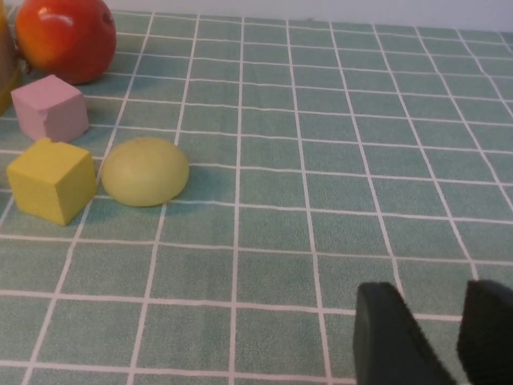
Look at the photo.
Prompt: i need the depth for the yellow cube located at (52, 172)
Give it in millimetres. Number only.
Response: 286

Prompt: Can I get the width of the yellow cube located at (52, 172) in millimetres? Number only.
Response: 55

